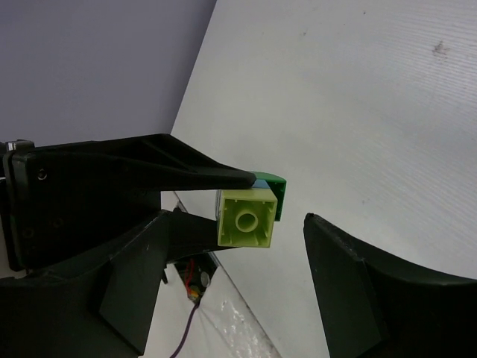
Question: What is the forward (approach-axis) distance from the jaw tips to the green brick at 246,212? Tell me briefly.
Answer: About 10 mm.

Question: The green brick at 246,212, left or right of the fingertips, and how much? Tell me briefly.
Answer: Probably 6 mm to the right.

